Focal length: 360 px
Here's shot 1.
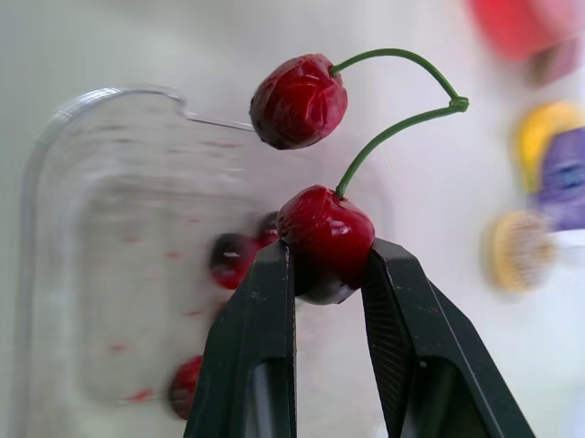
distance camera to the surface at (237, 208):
21 centimeters
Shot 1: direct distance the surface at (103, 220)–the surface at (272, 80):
12 centimeters
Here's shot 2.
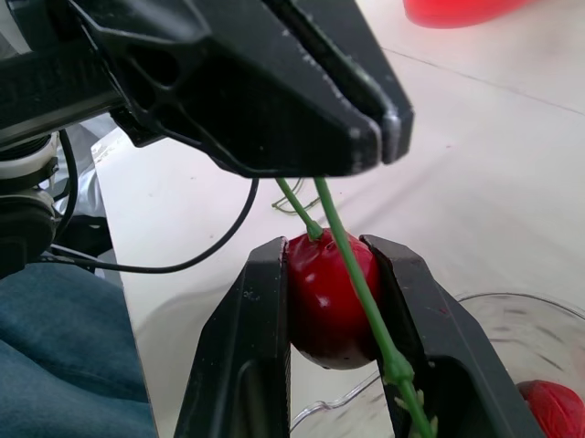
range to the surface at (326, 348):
7 centimeters
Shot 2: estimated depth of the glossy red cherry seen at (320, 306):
7 centimeters
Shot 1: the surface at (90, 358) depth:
16 centimeters
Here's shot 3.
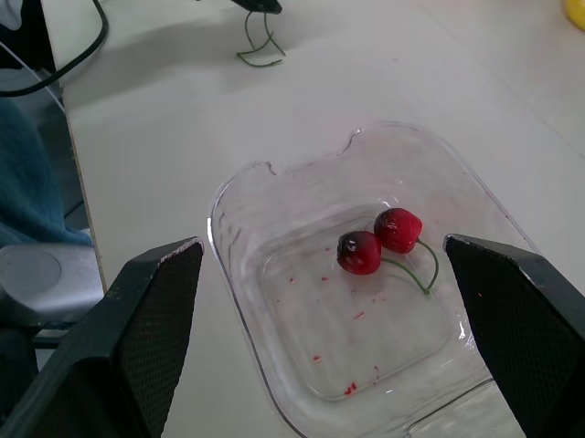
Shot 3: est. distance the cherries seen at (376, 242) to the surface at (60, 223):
82 centimeters
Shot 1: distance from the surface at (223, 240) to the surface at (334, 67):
12 centimeters
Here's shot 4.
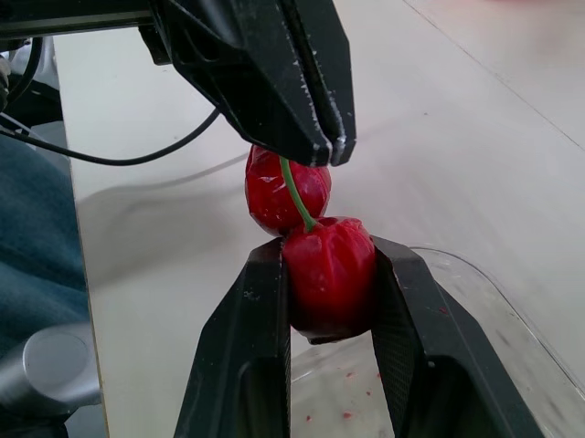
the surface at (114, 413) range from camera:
23 centimeters
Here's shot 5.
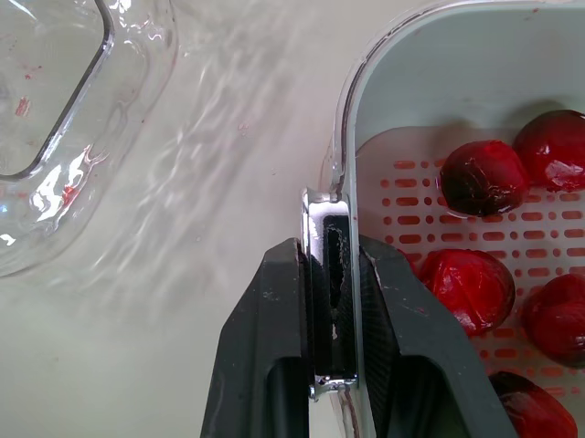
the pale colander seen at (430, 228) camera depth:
14 centimeters
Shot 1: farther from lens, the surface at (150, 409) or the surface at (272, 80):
the surface at (150, 409)
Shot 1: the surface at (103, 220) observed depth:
18 centimeters
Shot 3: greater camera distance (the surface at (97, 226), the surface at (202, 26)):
the surface at (202, 26)
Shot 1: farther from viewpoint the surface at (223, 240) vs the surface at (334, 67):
the surface at (223, 240)
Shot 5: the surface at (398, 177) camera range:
15 centimeters
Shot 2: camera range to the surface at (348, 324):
7 centimeters
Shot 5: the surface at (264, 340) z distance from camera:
6 centimeters
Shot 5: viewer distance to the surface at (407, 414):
6 centimeters
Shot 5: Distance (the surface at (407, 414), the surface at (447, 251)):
7 centimeters
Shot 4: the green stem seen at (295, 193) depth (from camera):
8 centimeters
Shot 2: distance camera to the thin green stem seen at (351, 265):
7 centimeters
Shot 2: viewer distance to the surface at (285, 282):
7 centimeters
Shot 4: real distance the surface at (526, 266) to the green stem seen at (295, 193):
22 centimeters
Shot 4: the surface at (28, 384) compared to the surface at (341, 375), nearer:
the surface at (341, 375)
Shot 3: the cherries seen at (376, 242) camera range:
24 centimeters
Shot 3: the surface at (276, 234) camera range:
27 centimeters
